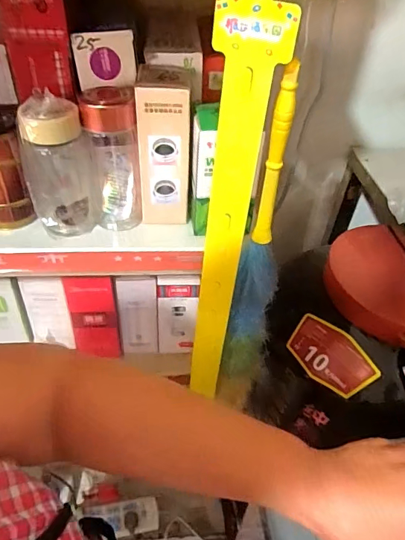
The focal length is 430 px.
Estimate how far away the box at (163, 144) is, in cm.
55.0
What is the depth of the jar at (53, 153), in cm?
54.0
